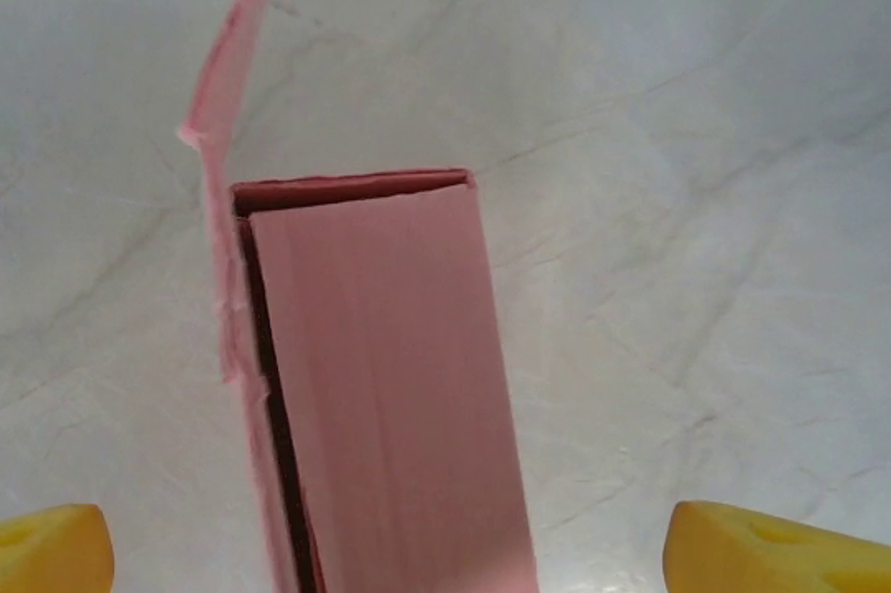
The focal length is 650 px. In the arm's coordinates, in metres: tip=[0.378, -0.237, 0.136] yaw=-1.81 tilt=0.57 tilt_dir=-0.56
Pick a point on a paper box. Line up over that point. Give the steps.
Paper box: at (383, 424)
Going straight down, the gripper lands at: (376, 524)
Error right in the image ≈ 0.002 m
Error up in the image ≈ 0.015 m
Image right, in the arm's axes = (cos(yaw), sin(yaw)) = (cos(-1.81), sin(-1.81)) = (-0.237, -0.972)
Image up, in the arm's axes = (-sin(yaw), cos(yaw)) = (0.972, -0.237)
Move = error right × image right + error up × image up = 0.002 × (-0.237, -0.972) + 0.015 × (0.972, -0.237) = (0.014, -0.005) m
Goal = tip + move = (0.378, -0.237) + (0.014, -0.005) = (0.392, -0.242) m
Distance to move = √(0.014² + (-0.005)²) = 0.015 m
Already lined up (within 0.02 m)? 0.015 < 0.02, so yes
